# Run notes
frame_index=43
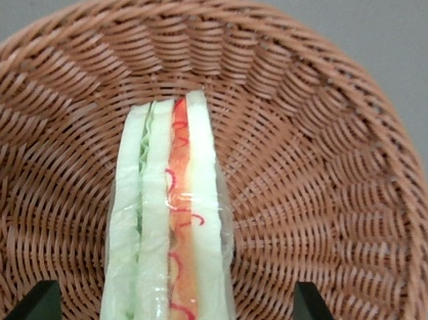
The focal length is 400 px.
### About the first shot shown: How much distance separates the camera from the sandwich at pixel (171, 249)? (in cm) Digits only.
16

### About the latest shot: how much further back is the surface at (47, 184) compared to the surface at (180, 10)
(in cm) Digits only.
4

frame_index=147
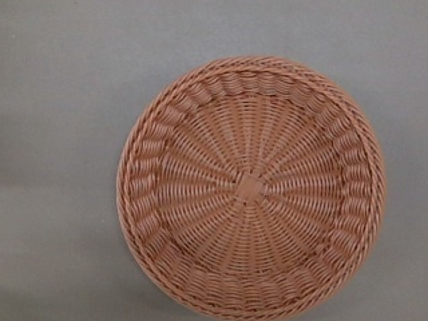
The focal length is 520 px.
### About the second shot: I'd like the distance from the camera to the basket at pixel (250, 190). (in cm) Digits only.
61

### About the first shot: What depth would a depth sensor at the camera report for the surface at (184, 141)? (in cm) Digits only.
19

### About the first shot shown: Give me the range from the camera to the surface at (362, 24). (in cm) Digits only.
27

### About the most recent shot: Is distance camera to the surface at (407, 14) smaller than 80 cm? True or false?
true

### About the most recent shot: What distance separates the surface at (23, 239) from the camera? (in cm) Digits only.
63

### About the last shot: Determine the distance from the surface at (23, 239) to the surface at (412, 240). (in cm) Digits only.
47

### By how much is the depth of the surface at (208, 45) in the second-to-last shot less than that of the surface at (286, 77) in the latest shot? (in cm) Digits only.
33

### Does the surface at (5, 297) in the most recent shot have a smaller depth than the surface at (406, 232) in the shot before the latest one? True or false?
false

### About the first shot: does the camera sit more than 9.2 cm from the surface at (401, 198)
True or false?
true

